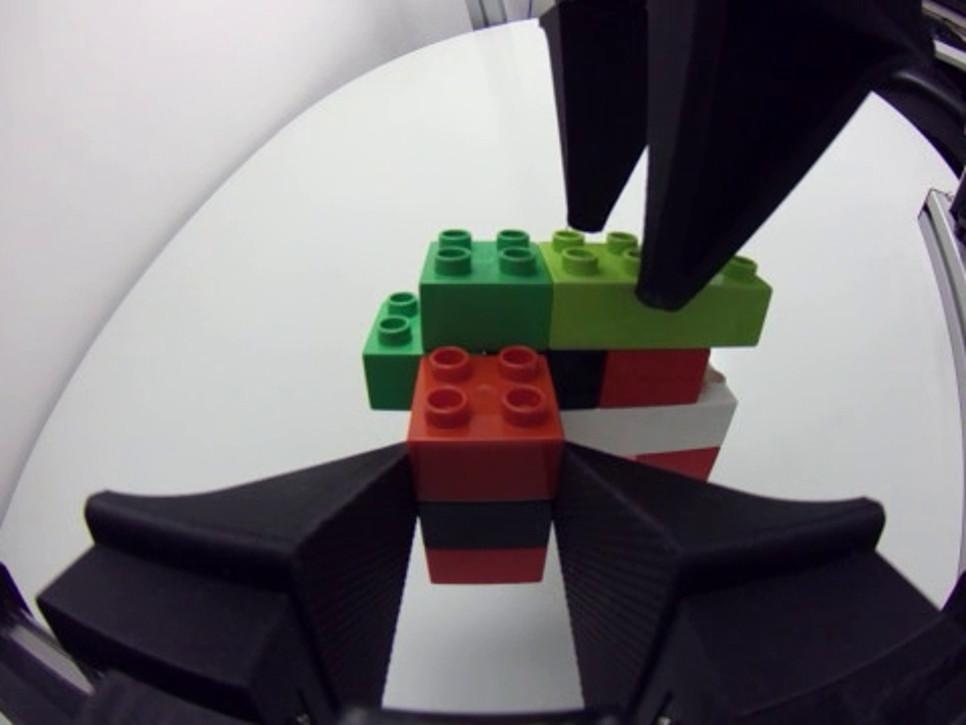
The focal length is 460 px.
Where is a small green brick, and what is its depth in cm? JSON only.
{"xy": [393, 345], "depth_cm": 11.6}
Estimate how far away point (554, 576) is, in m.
0.204
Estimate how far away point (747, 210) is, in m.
0.073
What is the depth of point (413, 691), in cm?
17.9
